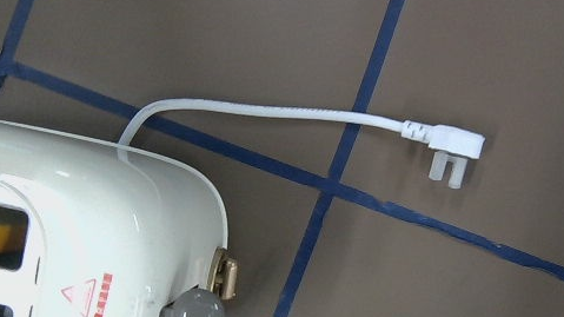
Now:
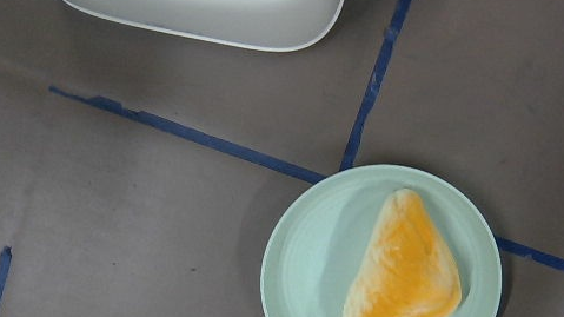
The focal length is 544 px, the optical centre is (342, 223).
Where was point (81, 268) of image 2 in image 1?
out of view
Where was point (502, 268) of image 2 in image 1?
out of view
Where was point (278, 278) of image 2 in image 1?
out of view
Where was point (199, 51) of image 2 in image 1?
out of view
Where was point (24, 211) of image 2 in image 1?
out of view
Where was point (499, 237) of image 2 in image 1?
out of view
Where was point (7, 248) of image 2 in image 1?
out of view
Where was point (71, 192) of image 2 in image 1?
out of view
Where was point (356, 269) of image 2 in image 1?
out of view
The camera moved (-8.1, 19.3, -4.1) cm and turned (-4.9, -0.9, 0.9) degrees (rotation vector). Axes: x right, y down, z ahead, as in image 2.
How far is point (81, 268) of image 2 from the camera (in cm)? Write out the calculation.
Same point in image 1: out of view, so can't triangulate
Depth ≈ 46.3 cm
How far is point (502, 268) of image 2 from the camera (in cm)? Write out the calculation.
Same point in image 1: out of view, so can't triangulate
Depth ≈ 47.2 cm
